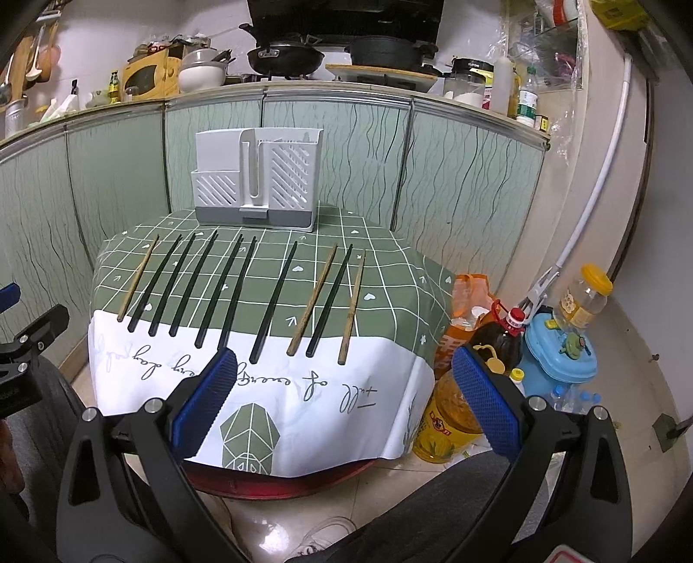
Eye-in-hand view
Need the farther of the yellow oil bottle at pixel (446, 425) and the darker bottle at pixel (498, 338) from the camera. Answer: the darker bottle
Need the farther of the spot at (426, 461) and the utensil holder at pixel (258, 180) from the camera. Answer: the spot at (426, 461)
Need the farther of the blue container at pixel (555, 354) and the spot at (387, 259) from the camera. Answer: the blue container at pixel (555, 354)
Need the farther of the spot at (501, 169) and the spot at (562, 253) from the camera. Answer: the spot at (501, 169)
If I drew a straight line from the utensil holder at pixel (258, 180) to the blue container at pixel (555, 354), how long would it be? Use cm. Answer: 81.2 centimetres
Could you work out the distance between the spot at (380, 153) and the darker bottle at pixel (498, 338)? Use cm. Answer: 59.4 centimetres
